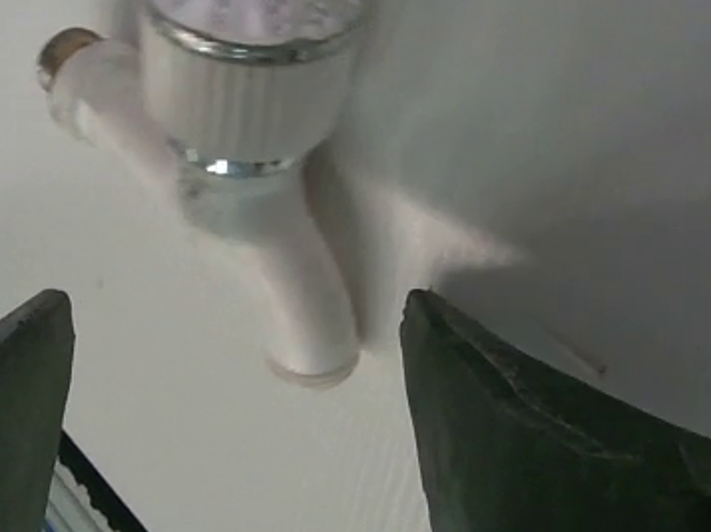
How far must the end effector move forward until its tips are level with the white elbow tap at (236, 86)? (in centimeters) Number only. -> 1.6
